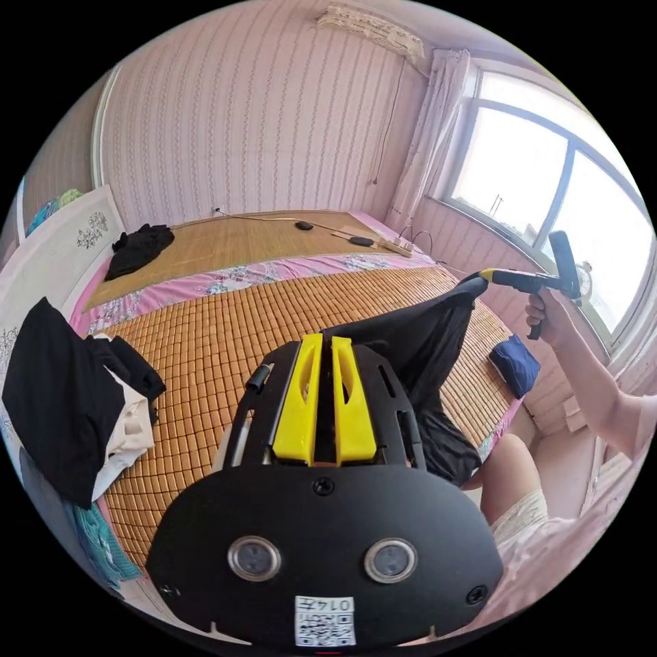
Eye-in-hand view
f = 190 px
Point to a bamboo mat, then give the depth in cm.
(226, 328), 55.5 cm
